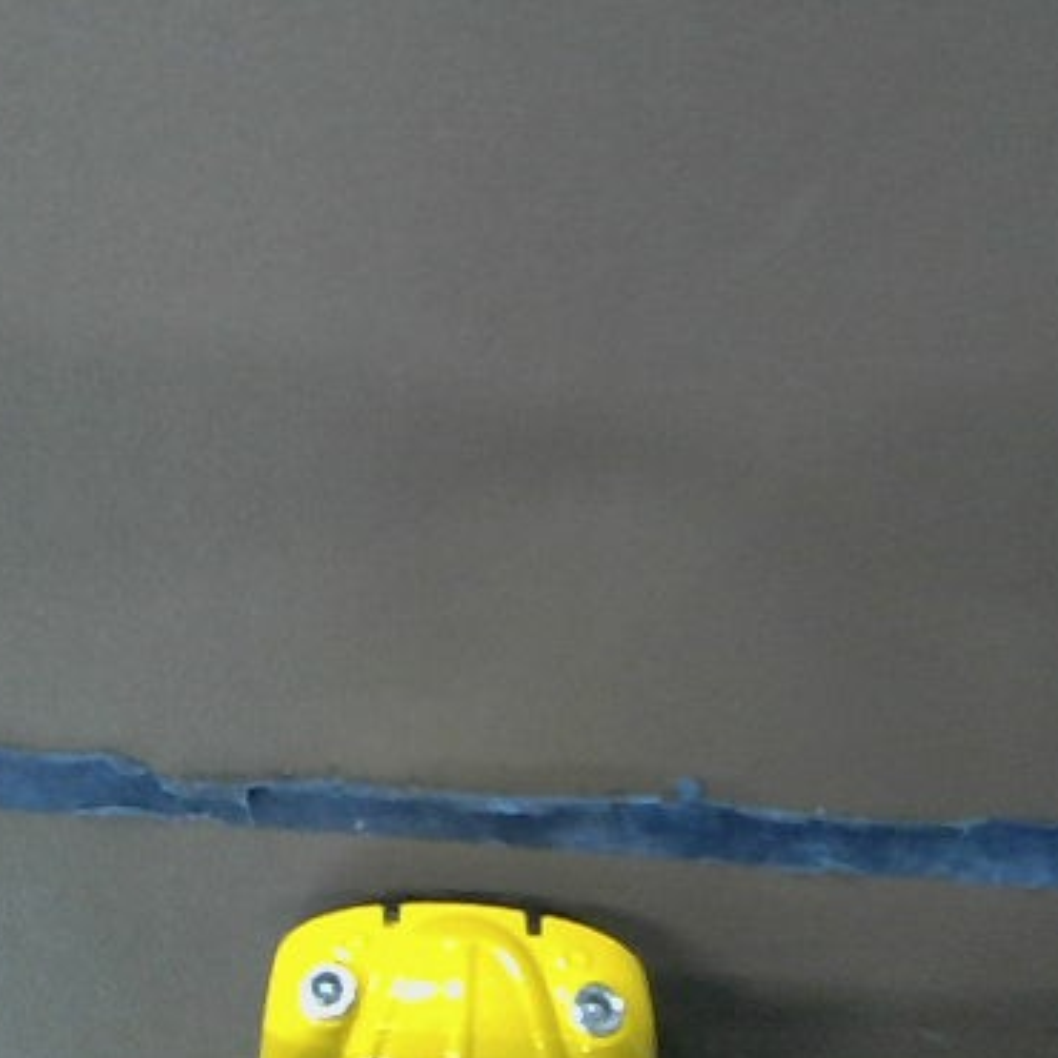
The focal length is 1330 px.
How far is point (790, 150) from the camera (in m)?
0.14
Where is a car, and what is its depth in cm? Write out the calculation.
Location: (456, 1016)
Opposite edges: (264, 996), (650, 996)
Apparent size = 650 - 264 = 386 px
True size ~ 4.6 cm
Depth = focal length * true size / apparent size = 1330 * 4.6 / 386 = 15.8 cm
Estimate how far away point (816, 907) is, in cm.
17.0
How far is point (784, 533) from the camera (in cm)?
15.5
